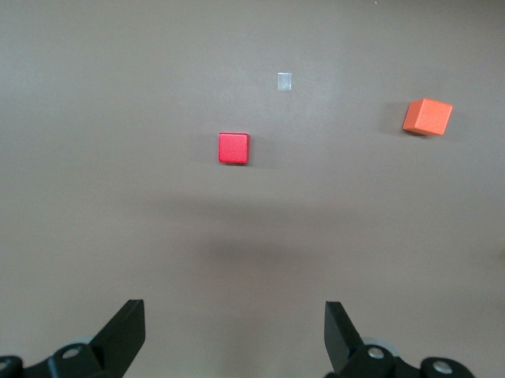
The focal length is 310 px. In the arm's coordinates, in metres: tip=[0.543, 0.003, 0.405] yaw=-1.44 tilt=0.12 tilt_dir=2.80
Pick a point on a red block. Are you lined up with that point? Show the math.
Red block: at (233, 148)
Where the gripper would land: (261, 184)
Offset right in the picture ≈ -0.041 m
Offset up in the picture ≈ 0.068 m
Picture right, in the arm's axes = (cos(yaw), sin(yaw)) = (cos(-1.44), sin(-1.44)) = (0.130, -0.991)
Picture up, in the arm's axes = (-sin(yaw), cos(yaw)) = (0.991, 0.130)
Move = offset right × picture right + offset up × picture up = -0.041 × (0.130, -0.991) + 0.068 × (0.991, 0.130) = (0.062, 0.049) m
New position = tip + move = (0.543, 0.003) + (0.062, 0.049) = (0.605, 0.052) m
Distance to move = √(0.062² + 0.049²) = 0.079 m
Lined up (within 0.02 m)? 0.079 ≥ 0.02, so no
